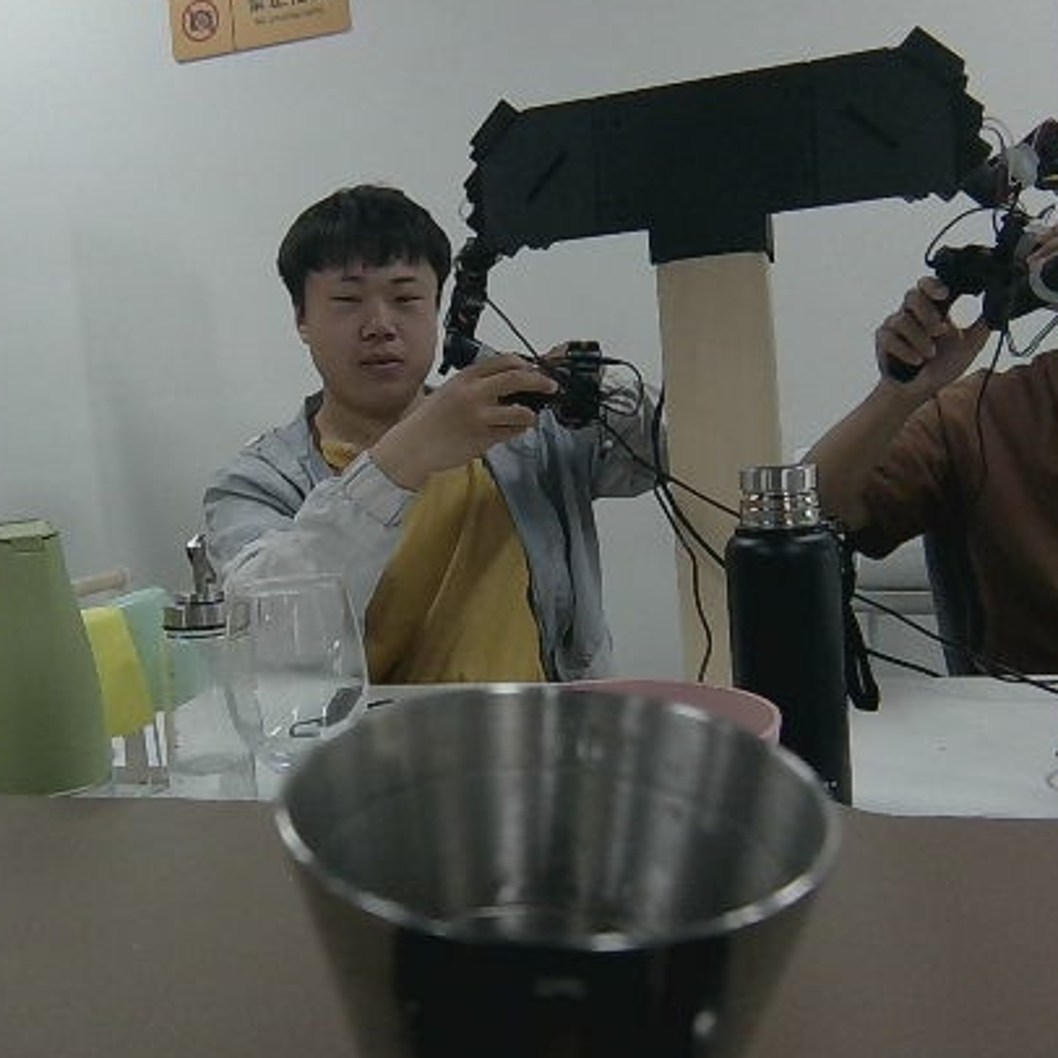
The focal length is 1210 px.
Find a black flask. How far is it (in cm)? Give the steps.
Pixel: (785, 605)
Opposite edges: (733, 639), (842, 631)
Size in pixels = √((842 − 733)² + (639 − 631)²) = 109 px
Actual size ≈ 6.6 cm
Distance = focal length × actual size ÷ size in pixels = 1210 × 6.6 ÷ 109 = 73.3 cm
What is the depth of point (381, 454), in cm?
114.9
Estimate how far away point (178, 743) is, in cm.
82.8
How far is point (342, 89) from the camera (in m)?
2.499
